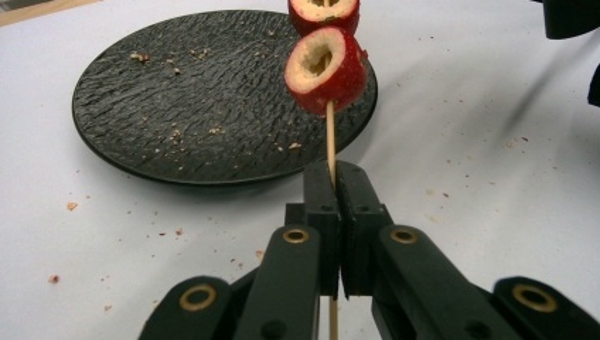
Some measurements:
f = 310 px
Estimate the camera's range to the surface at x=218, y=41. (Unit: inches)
around 10.5 inches
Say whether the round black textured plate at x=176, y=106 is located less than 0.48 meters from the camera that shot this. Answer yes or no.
yes
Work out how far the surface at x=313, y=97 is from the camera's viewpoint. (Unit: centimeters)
around 11.2 centimeters
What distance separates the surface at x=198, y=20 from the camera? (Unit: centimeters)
around 27.5 centimeters
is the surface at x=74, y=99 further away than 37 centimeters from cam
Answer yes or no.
no
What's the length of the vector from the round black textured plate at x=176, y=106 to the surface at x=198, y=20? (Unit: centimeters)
around 11.0 centimeters
